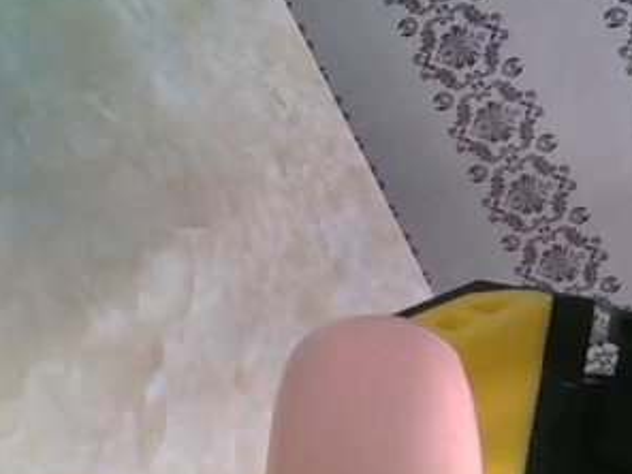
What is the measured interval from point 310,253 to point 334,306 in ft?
0.10

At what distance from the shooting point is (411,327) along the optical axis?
8.3 cm

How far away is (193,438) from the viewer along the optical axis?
31.7cm

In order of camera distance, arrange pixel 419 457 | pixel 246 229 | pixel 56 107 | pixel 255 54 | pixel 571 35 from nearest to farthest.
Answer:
pixel 419 457, pixel 56 107, pixel 246 229, pixel 255 54, pixel 571 35

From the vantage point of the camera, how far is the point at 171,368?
1.062 ft

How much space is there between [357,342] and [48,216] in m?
0.24

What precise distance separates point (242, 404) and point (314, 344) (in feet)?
0.92

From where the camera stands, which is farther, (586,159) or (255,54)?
(586,159)

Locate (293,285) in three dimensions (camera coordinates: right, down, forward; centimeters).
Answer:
(-1.1, 2.5, 42.6)

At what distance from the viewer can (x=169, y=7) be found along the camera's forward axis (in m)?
0.43

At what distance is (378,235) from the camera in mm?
544

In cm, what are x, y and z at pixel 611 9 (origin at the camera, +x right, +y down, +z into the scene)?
(20.1, -15.4, 57.1)

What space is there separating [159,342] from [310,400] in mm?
256

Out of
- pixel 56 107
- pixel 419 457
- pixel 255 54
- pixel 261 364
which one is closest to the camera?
pixel 419 457

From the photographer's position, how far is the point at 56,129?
32.3 cm

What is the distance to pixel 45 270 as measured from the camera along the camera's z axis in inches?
11.41

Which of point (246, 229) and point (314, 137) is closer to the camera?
point (246, 229)

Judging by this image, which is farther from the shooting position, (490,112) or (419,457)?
(490,112)

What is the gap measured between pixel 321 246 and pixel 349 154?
4.08 inches

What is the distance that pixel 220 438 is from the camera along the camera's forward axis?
1.085 feet

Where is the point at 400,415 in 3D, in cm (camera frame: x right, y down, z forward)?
(0.8, 1.6, 7.4)

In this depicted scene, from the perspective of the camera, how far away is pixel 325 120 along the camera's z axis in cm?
54.0

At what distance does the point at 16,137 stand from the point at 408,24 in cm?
38.1
